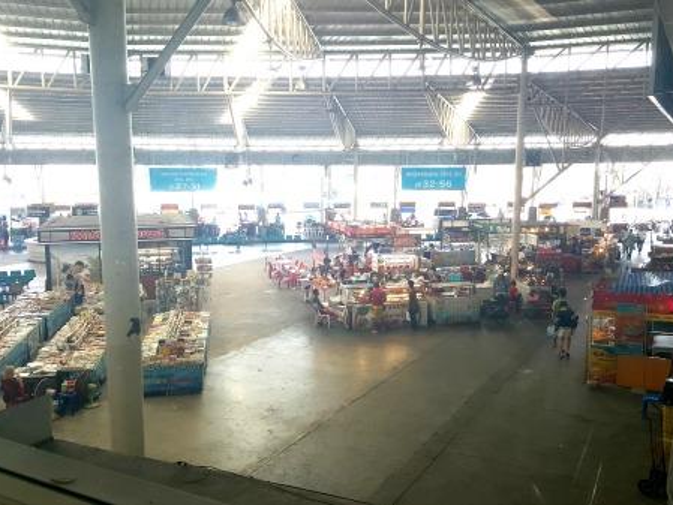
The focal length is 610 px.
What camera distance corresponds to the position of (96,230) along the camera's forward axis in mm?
20530

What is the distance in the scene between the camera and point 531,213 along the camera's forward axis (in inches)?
1463

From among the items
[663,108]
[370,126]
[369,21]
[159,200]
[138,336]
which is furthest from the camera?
[159,200]

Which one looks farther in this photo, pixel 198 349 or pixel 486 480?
pixel 198 349

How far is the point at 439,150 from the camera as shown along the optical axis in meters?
37.4

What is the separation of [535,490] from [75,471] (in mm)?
6791

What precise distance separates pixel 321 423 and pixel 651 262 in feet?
42.3

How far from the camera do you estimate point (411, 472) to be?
8256 millimetres

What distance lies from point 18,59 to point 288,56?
510 inches

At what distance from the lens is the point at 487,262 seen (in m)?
25.8

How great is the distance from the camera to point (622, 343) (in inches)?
475

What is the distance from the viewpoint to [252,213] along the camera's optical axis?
1765 inches

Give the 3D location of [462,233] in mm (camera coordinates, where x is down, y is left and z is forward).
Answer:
(-964, -6238, 29873)

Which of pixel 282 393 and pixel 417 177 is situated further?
pixel 417 177

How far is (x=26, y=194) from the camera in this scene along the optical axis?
5699 centimetres

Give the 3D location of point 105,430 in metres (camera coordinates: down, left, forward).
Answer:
(2.91, 3.77, 9.96)

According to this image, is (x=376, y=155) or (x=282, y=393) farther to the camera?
(x=376, y=155)

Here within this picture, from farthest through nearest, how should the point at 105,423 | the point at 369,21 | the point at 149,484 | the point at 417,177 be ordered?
the point at 417,177 > the point at 369,21 > the point at 105,423 > the point at 149,484

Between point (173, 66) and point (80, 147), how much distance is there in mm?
11331

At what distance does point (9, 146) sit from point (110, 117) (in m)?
31.6

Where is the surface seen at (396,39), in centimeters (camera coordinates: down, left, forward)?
(-851, -240, 2418)

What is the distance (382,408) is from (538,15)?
46.0 ft

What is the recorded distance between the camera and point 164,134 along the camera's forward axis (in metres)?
38.1
